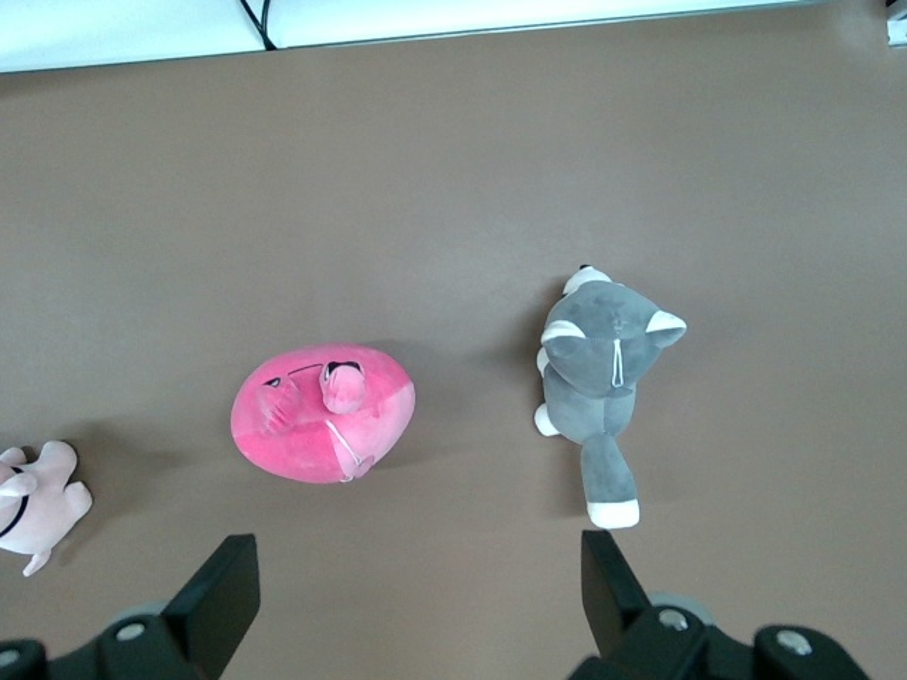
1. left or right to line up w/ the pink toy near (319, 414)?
Left
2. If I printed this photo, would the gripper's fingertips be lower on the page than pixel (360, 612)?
No
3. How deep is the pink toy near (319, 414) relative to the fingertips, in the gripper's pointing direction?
339 mm
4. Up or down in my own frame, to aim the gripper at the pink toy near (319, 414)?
Down
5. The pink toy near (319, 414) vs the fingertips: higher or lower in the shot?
Higher
